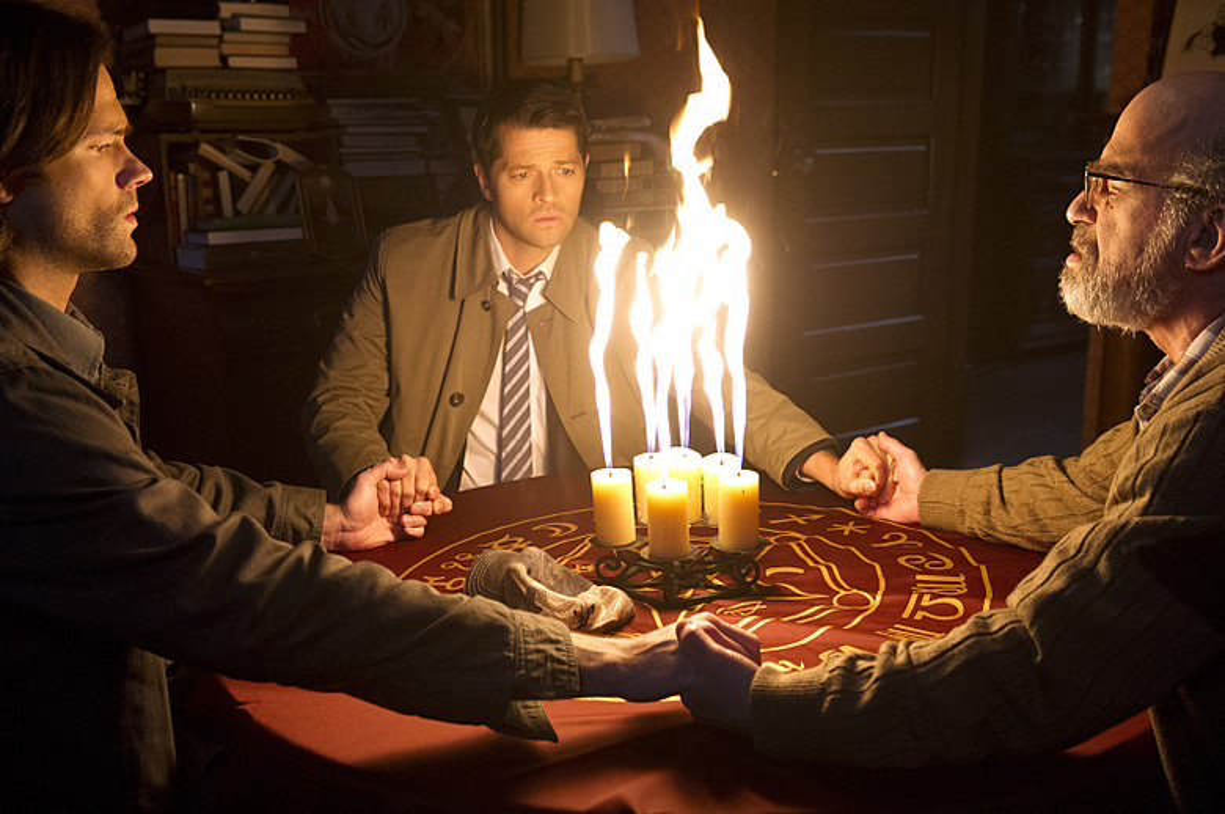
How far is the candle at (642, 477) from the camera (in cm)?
168.6
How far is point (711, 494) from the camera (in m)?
1.637
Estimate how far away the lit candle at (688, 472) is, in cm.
168.3
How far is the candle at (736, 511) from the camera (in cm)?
157.3
